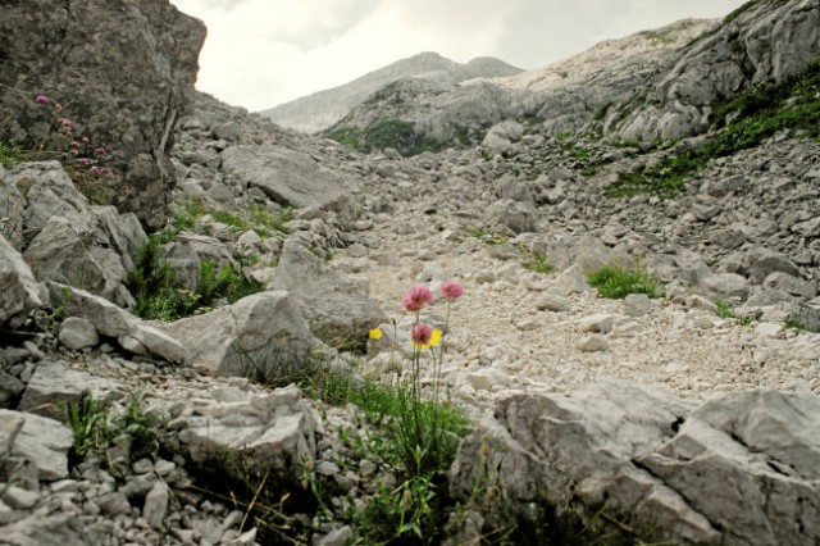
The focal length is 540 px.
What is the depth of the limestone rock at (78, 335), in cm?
378.5
